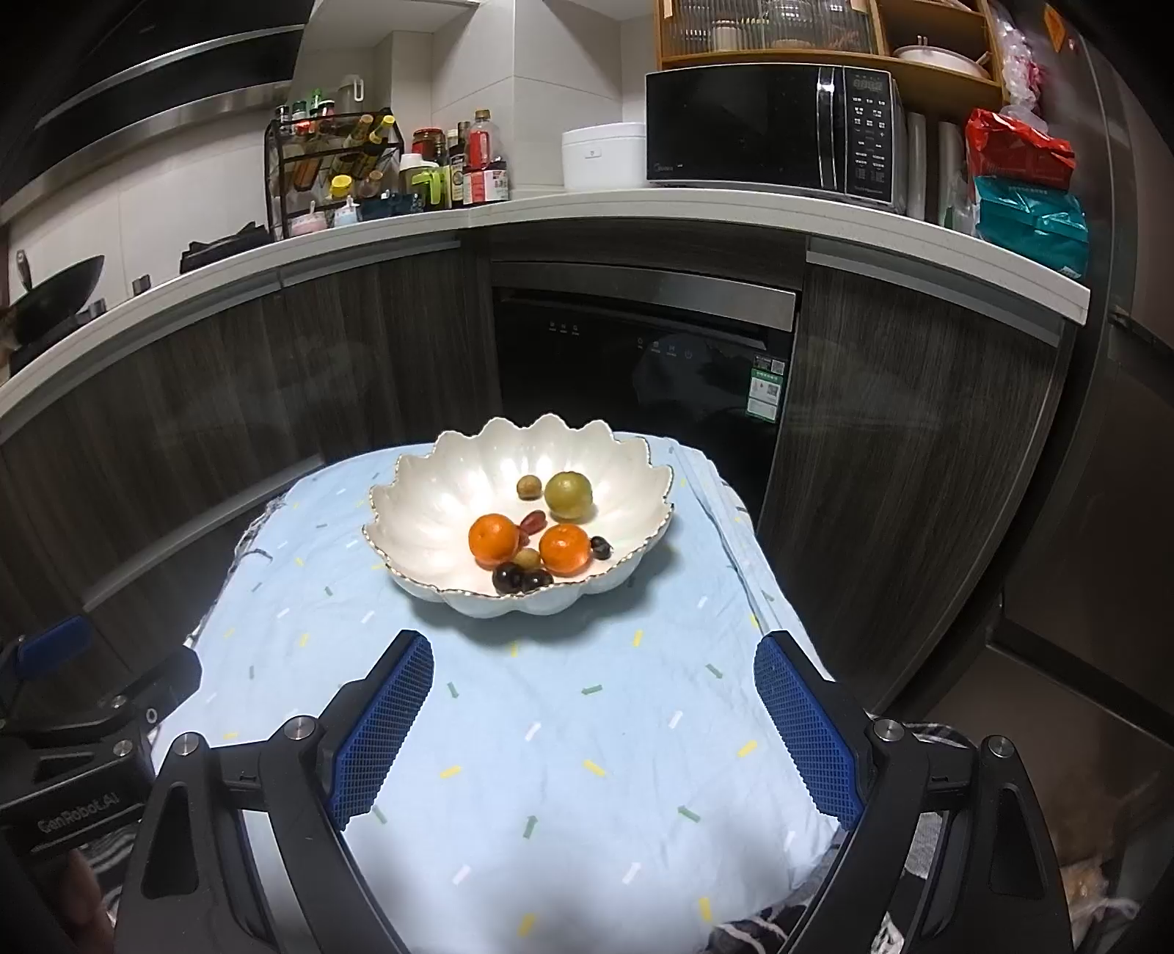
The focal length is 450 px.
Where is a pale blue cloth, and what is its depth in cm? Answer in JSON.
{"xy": [550, 734], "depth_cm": 27.2}
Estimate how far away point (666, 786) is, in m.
0.237
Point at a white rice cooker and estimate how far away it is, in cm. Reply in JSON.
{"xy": [601, 155], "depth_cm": 73.5}
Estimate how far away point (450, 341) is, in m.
0.833
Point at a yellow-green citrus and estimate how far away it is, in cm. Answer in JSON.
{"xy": [570, 496], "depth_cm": 43.2}
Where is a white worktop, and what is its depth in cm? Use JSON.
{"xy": [733, 202], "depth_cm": 41.2}
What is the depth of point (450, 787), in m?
0.235
